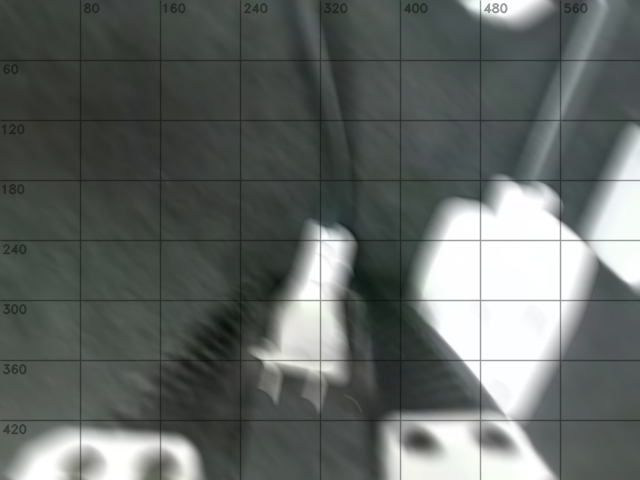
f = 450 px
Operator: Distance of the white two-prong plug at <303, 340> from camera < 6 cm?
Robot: no
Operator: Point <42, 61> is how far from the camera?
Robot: about 9.1 cm
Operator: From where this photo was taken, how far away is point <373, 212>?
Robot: about 10.4 cm
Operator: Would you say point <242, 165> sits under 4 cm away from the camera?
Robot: no
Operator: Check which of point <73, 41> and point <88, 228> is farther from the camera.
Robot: point <88, 228>
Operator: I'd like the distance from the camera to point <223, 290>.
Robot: about 11.8 cm
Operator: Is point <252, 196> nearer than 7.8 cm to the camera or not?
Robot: no
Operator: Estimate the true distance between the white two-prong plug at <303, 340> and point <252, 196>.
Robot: about 3.9 cm
